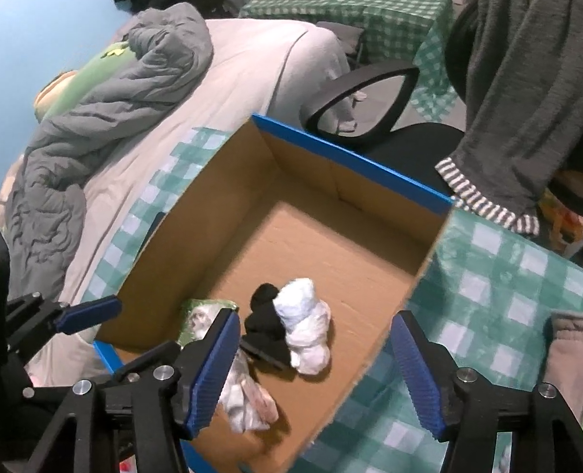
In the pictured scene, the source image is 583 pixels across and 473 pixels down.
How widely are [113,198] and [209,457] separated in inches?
35.62

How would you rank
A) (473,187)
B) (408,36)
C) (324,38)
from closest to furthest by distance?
1. (473,187)
2. (324,38)
3. (408,36)

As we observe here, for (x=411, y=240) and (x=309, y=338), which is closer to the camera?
(x=309, y=338)

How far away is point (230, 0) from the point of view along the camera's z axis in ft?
4.697

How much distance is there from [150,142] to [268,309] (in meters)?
0.877

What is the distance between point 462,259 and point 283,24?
3.854 feet

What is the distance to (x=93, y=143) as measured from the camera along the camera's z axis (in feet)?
2.879

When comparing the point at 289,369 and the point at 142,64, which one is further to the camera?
the point at 142,64

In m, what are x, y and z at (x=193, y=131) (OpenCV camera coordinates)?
(-0.172, -0.182, 0.474)

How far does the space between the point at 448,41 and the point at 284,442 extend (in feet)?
2.290

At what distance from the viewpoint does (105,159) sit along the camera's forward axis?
3.212 feet

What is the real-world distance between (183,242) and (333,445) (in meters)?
0.269

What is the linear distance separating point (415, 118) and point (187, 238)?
4.011ft

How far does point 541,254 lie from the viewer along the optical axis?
250 mm

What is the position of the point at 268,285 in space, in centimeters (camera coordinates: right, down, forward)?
(-2.5, 5.2, 31.3)

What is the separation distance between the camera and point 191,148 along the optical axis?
1.504 ft

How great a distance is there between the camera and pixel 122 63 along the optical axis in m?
0.974

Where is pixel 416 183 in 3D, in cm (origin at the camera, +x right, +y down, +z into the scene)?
(9.5, -4.1, 21.1)

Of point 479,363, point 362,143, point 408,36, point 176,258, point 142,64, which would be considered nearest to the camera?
point 479,363

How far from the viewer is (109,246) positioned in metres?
0.424

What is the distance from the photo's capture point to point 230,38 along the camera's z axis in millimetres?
1050

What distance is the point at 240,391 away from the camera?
0.230m
